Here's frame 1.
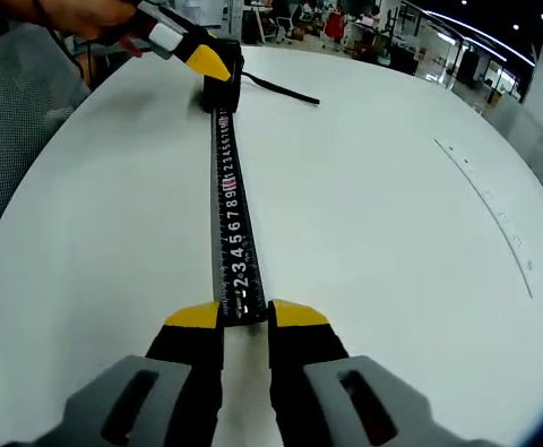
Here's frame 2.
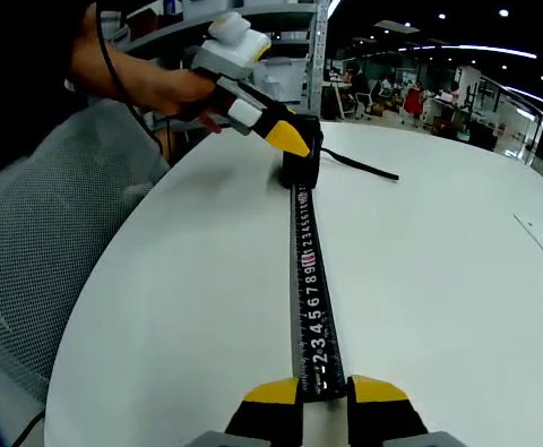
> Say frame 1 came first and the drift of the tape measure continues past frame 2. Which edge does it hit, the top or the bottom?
the bottom
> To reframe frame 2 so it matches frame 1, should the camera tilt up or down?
down
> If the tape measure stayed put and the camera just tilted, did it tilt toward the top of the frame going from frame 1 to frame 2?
yes
